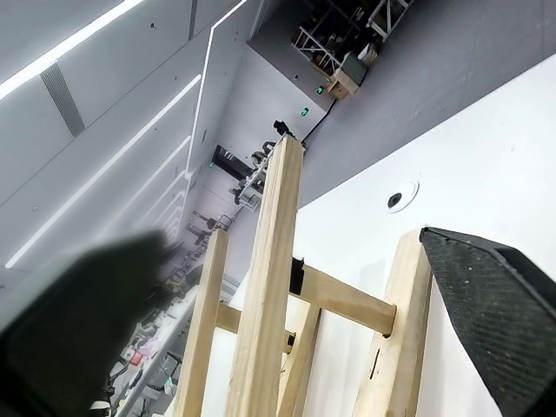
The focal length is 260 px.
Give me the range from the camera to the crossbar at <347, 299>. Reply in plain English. The range from the camera to the crossbar at <347, 299> is 0.214 metres.
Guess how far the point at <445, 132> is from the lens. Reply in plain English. Measured from the camera, the point at <445, 132> is 0.377 metres away.
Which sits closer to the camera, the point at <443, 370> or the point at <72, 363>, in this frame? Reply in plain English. Looking at the point at <443, 370> and the point at <72, 363>, what sits nearer the lens is the point at <72, 363>.
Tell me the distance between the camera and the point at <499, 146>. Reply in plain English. Seen from the camera, the point at <499, 146> lies at a depth of 0.278 metres.
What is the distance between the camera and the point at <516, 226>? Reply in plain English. The camera sees the point at <516, 226> at a depth of 0.216 metres.
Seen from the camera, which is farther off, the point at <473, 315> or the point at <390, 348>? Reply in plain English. Of the point at <473, 315> and the point at <390, 348>, the one with the larger depth is the point at <390, 348>.
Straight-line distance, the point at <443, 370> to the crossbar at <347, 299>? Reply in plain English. The distance from the point at <443, 370> to the crossbar at <347, 299> is 0.083 metres.
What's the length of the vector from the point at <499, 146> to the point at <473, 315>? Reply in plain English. In the real scene, the point at <499, 146> and the point at <473, 315> are separated by 0.291 metres, point to point.
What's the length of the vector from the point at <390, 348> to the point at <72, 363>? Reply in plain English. The distance of the point at <390, 348> from the point at <72, 363> is about 0.225 metres.
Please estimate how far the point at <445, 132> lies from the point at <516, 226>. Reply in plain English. The actual distance between the point at <445, 132> and the point at <516, 226> is close to 0.210 metres.
